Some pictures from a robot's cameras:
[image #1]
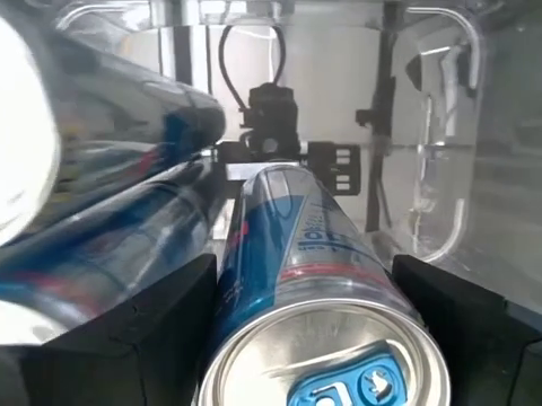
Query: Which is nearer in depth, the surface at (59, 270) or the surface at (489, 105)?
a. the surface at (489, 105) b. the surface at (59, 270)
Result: b
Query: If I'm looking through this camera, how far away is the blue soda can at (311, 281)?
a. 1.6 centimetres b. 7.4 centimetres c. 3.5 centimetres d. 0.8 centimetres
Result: b
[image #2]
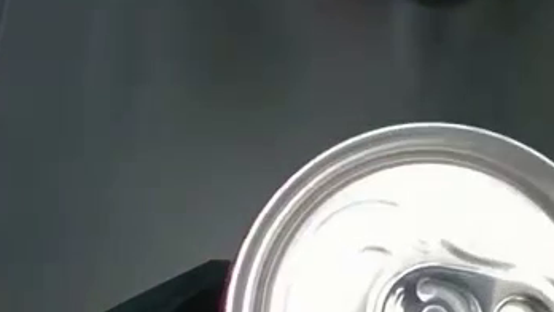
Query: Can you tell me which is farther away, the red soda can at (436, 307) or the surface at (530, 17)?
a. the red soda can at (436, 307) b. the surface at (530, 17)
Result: b
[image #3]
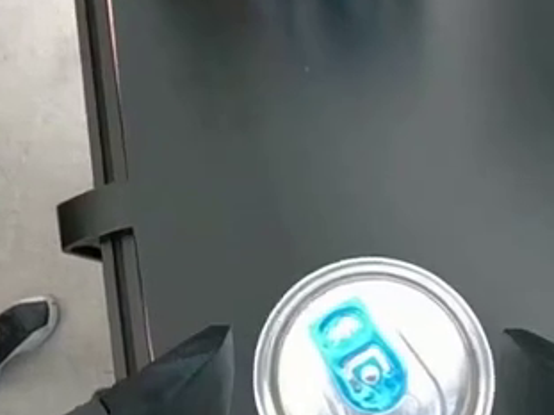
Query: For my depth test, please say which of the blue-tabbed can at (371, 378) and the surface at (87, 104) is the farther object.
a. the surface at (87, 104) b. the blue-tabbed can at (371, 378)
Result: a
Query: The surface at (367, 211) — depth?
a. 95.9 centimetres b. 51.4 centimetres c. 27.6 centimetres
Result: c
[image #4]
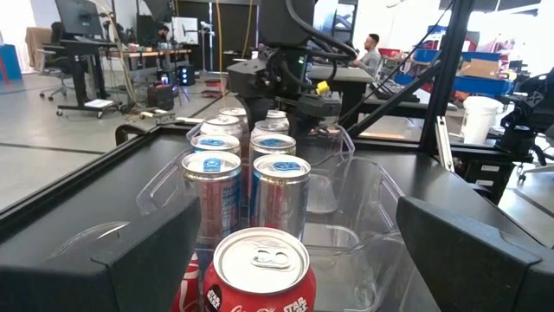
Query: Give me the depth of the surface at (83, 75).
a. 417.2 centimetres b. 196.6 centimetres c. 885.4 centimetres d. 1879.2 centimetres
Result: a
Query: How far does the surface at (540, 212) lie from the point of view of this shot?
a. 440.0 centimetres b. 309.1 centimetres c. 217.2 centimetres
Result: c
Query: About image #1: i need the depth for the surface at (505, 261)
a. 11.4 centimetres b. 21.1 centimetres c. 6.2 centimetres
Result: b
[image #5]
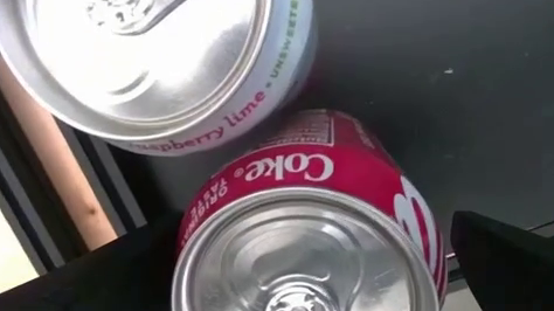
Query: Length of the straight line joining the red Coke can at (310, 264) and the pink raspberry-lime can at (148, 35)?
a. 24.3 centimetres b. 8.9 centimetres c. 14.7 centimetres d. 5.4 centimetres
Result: d
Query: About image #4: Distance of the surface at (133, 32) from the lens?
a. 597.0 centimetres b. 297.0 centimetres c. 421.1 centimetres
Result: c
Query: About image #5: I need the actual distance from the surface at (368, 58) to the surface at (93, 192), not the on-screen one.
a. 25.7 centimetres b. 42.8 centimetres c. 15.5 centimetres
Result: c
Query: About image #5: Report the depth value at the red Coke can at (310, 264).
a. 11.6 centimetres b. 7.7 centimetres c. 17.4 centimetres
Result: b
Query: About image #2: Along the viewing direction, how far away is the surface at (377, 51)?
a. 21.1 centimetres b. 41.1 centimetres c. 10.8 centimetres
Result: a
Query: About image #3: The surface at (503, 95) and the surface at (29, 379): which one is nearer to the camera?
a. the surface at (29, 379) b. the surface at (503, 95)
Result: b
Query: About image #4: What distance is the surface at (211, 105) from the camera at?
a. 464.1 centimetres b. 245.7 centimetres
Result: a
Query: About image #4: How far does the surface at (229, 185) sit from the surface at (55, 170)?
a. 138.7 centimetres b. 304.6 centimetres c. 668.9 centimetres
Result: b
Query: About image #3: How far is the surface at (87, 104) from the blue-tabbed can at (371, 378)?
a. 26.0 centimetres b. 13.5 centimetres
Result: a
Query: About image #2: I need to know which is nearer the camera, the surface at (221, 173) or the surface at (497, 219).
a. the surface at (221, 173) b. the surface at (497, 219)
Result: b
